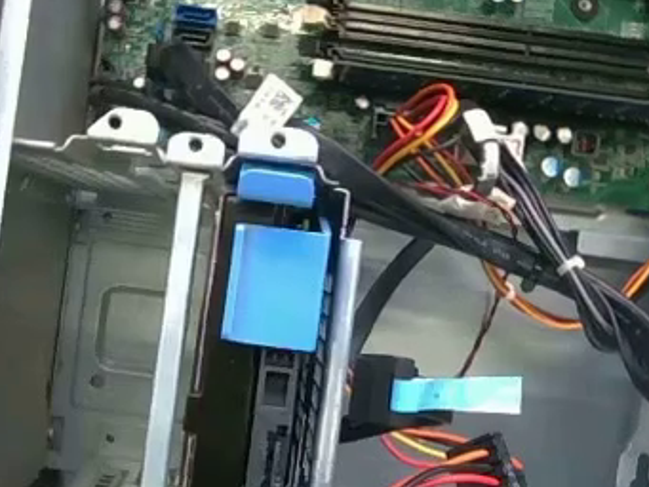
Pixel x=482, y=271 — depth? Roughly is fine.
approx. 13 inches
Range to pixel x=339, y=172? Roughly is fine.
approx. 9 inches
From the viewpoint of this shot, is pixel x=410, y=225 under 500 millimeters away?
yes
